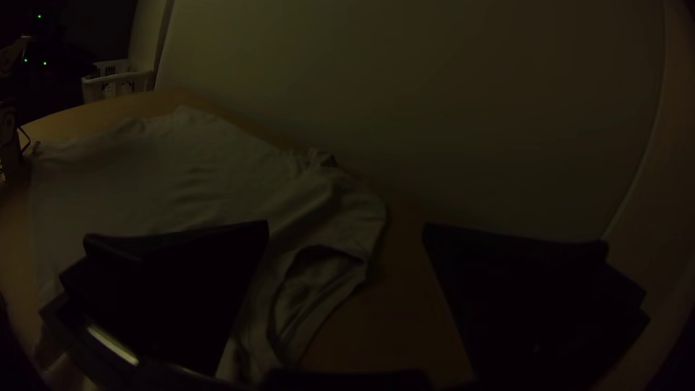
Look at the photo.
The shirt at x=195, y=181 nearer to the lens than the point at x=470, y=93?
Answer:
yes
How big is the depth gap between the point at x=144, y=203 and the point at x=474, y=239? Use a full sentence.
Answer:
From the camera, the point at x=144, y=203 is more distant than the point at x=474, y=239 by 19.8 cm.
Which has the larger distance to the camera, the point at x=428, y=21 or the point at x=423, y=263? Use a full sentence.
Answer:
Given the point at x=428, y=21 and the point at x=423, y=263, the farther one from the lens is the point at x=428, y=21.
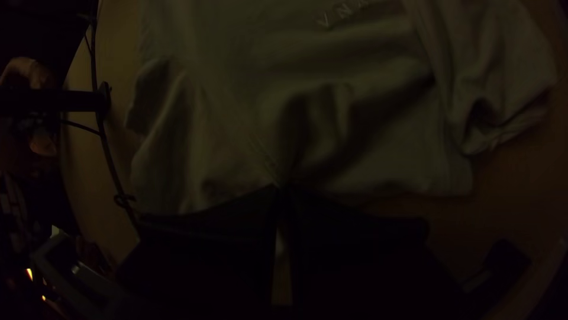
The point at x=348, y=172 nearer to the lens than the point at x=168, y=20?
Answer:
yes
